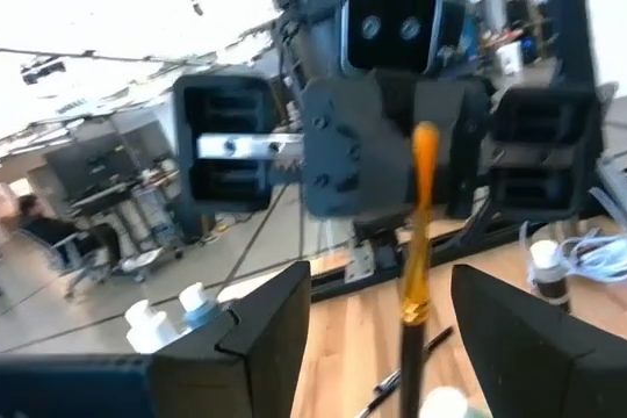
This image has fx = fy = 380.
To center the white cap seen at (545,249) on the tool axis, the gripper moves 8.5 inches right and 5.2 inches down.
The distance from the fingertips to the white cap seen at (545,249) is 15.3 inches.
